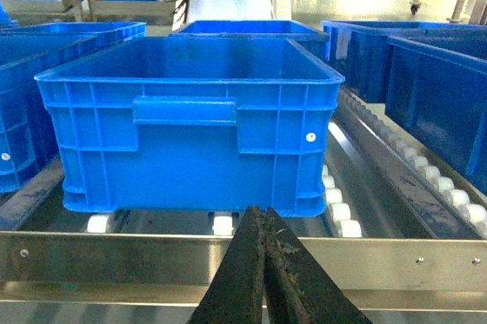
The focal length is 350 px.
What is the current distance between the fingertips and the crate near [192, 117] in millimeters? 252 millimeters
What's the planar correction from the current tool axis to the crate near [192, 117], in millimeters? 45 millimeters to the left / 82 millimeters down
